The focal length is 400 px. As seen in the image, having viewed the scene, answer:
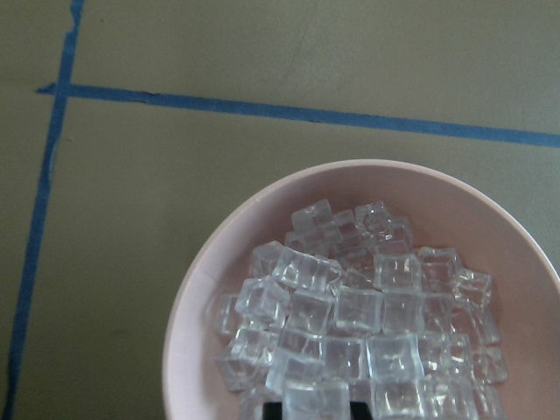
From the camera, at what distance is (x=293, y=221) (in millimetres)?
249

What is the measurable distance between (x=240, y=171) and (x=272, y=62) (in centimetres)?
8.9

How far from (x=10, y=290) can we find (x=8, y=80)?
0.518ft

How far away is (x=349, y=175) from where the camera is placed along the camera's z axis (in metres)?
0.21

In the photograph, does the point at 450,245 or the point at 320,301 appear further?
the point at 450,245

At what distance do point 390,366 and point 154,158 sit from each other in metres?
0.21

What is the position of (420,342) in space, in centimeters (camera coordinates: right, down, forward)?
(7.9, 7.6, 23.0)

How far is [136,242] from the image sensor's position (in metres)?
0.29

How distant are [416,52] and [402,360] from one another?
23.1 centimetres

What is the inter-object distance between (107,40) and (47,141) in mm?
90

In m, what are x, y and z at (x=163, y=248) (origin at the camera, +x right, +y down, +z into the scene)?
(-0.086, 0.029, 0.295)

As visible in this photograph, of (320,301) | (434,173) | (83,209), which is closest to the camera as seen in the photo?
(434,173)

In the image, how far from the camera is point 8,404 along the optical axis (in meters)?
0.28

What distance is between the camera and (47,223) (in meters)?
0.29

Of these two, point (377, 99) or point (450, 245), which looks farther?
point (377, 99)

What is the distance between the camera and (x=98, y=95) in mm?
307

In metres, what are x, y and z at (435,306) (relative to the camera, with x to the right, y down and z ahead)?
(0.092, 0.058, 0.240)

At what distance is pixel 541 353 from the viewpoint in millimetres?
215

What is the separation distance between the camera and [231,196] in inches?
11.83

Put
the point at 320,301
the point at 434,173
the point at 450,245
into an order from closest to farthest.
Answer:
the point at 434,173
the point at 320,301
the point at 450,245

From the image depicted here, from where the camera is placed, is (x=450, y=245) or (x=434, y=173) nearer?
(x=434, y=173)

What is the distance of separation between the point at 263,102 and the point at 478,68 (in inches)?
6.72

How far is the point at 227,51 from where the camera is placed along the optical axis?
314 millimetres
